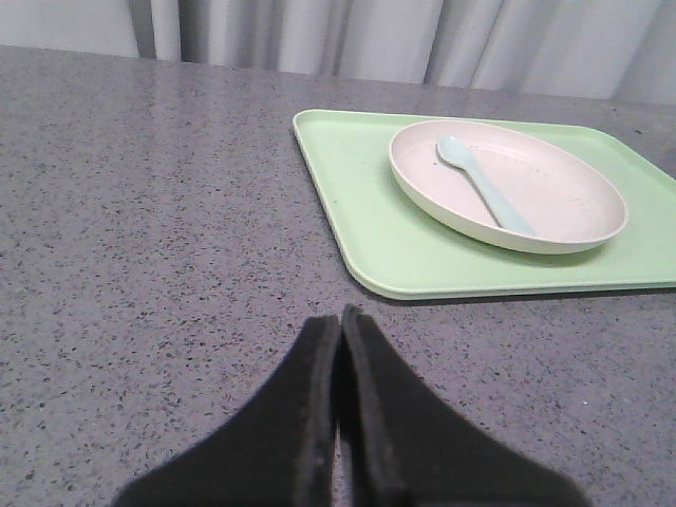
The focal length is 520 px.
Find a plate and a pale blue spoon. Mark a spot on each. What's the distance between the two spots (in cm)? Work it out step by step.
Plate: pixel (574, 208), depth ~ 44.9 cm
Pale blue spoon: pixel (451, 148), depth ~ 49.0 cm
Difference across the image ~ 11.3 cm
Depth difference = 49.0 - 44.9 = 4.1 cm
Straight-line distance = sqrt(difference across the image**2 + depth difference**2) = sqrt(11.3**2 + 4.1**2) = 12.0 cm
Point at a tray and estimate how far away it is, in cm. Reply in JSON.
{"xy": [405, 256], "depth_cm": 36.2}
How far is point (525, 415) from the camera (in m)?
0.270
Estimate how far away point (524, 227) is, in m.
0.399
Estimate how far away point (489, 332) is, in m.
0.317
